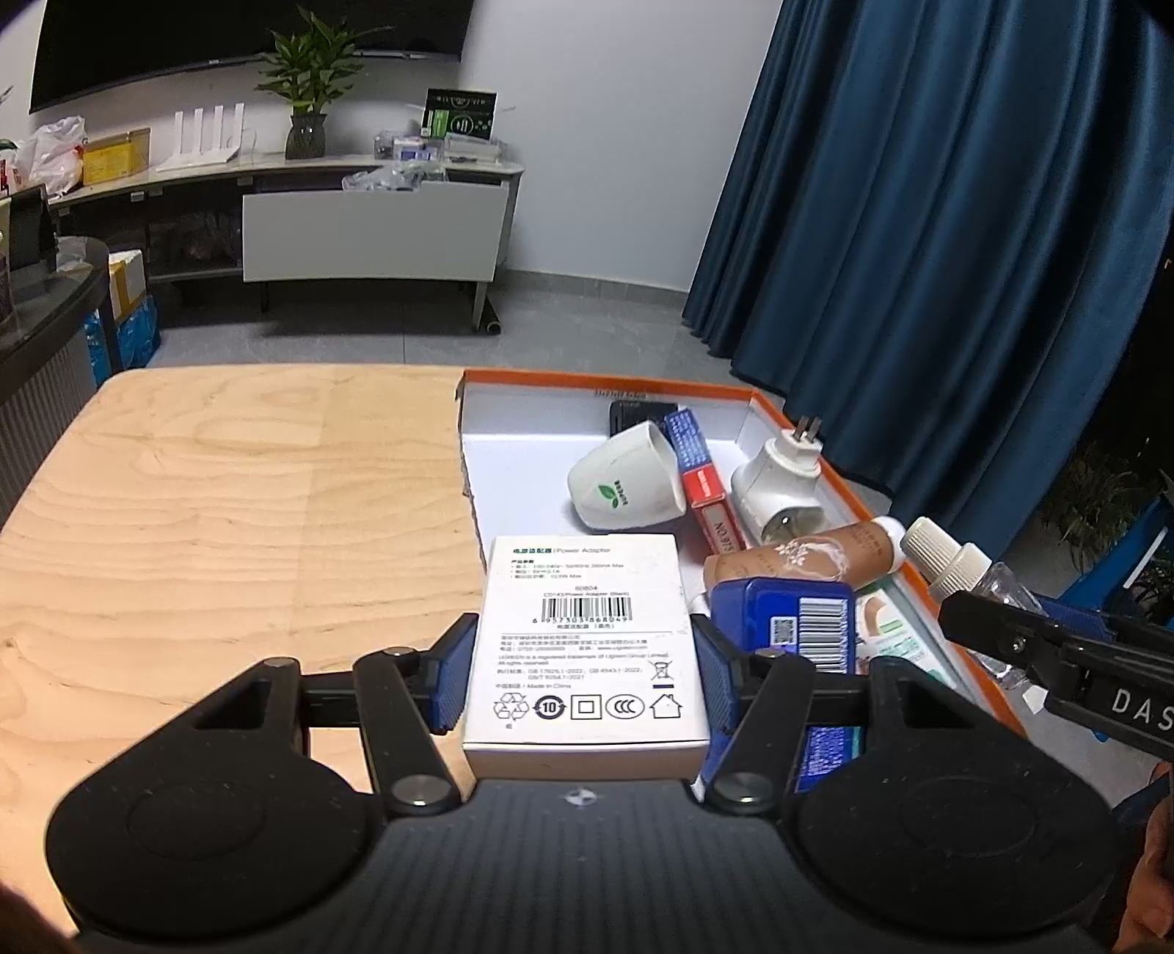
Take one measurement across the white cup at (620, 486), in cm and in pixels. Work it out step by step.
True size ≈ 6.6 cm
Opposite edges: (573, 507), (678, 462)
Size in the image = sqrt((678 - 573)^2 + (507 - 462)^2) = 114 px
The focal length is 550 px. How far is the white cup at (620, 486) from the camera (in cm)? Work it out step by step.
Depth = focal length * true size / size in the image = 550 * 6.6 / 114 = 31.8 cm
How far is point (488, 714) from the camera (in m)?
0.11
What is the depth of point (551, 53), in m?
1.20
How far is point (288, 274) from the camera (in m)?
1.04
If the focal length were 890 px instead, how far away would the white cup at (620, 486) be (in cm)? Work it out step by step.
Depth = focal length * true size / size in the image = 890 * 6.6 / 114 = 51.5 cm
